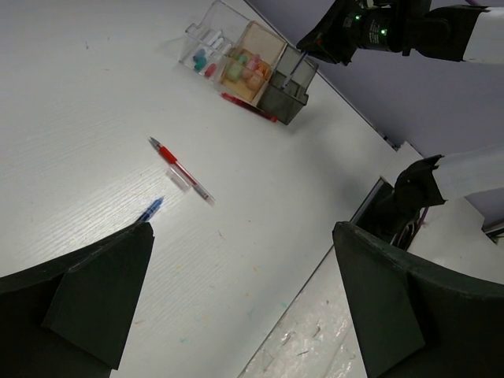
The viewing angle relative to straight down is 40°.
